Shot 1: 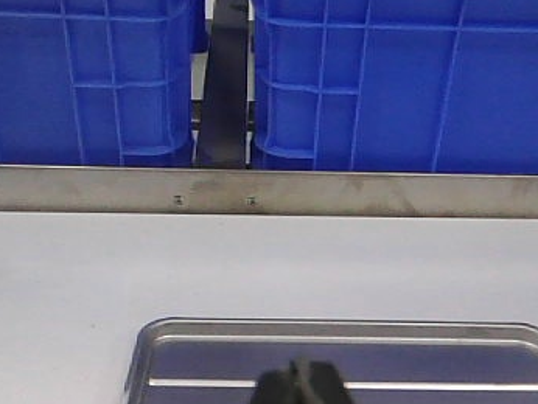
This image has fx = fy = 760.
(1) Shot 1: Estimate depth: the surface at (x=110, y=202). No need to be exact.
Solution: 59 cm
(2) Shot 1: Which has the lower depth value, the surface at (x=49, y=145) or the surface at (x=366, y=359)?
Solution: the surface at (x=366, y=359)
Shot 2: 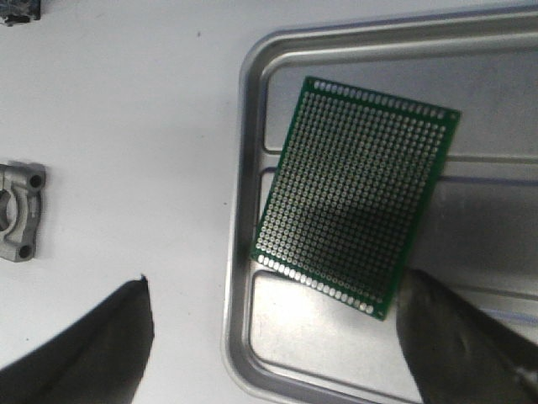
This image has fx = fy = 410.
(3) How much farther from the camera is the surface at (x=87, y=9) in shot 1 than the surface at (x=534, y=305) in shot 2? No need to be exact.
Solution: 38 cm
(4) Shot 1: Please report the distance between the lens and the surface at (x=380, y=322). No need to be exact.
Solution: 45 cm
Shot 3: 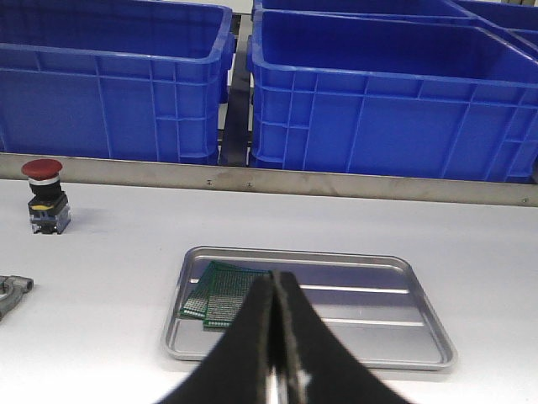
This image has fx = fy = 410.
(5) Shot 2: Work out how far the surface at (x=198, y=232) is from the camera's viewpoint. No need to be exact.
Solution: 20 cm
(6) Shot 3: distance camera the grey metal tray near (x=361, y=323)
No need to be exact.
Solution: 37 cm
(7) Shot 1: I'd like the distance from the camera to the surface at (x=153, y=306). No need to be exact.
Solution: 48 cm
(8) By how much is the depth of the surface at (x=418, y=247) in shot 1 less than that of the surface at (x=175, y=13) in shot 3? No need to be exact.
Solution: 20 cm
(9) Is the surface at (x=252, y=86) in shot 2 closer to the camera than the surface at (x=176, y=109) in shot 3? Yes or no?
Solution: yes
